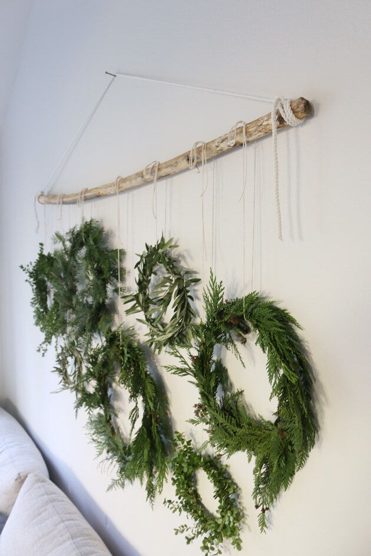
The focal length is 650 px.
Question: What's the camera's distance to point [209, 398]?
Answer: 128.7 centimetres.

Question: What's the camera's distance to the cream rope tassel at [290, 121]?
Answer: 112.7 centimetres.

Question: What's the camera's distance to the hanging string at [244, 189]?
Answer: 125.3 centimetres.

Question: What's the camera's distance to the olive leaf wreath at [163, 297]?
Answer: 138.9 centimetres.

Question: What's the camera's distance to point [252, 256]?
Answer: 125.5 centimetres.

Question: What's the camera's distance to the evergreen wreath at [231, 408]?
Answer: 128.6 centimetres.

